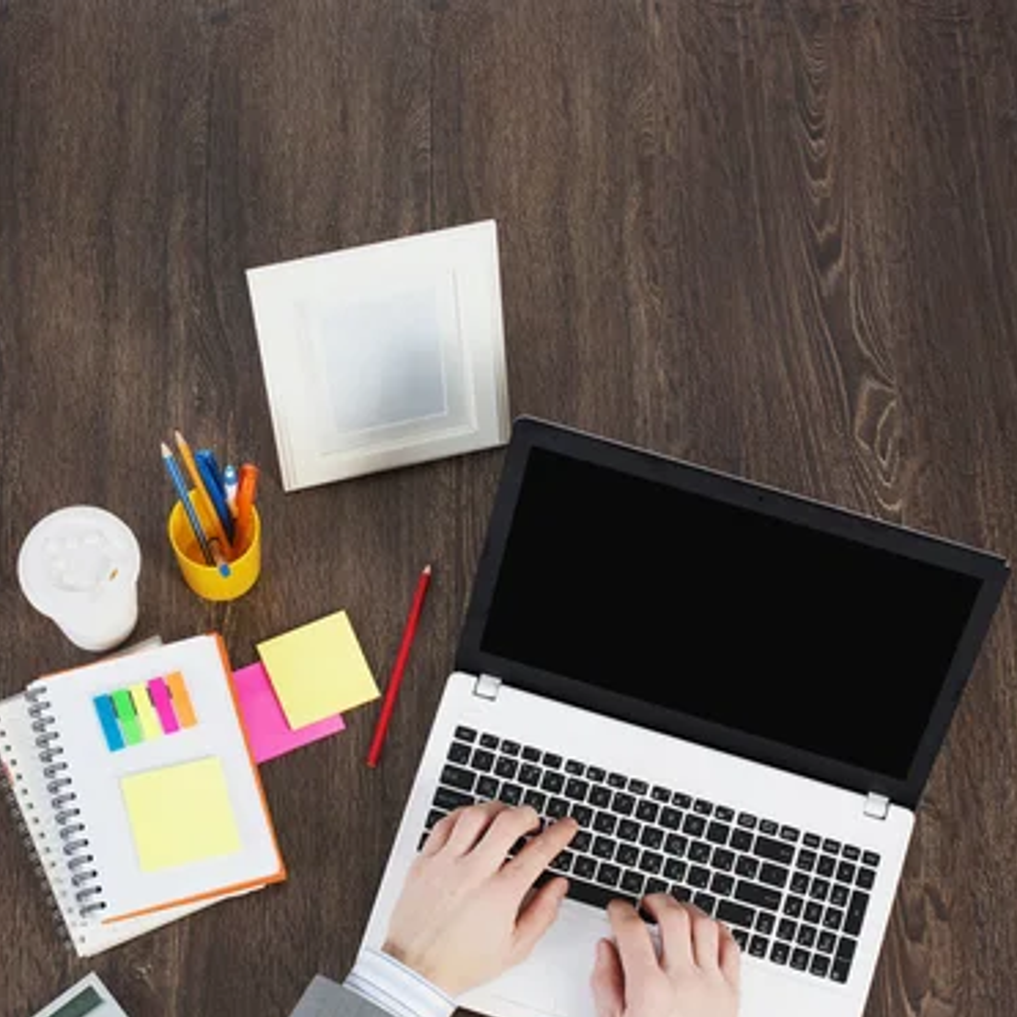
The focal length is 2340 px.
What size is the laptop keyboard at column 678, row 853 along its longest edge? roughly 0.34 m
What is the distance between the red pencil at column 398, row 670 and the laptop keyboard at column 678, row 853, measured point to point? roughly 0.26 m
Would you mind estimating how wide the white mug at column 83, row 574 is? roughly 0.09 m
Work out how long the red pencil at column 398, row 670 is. roughly 0.16 m
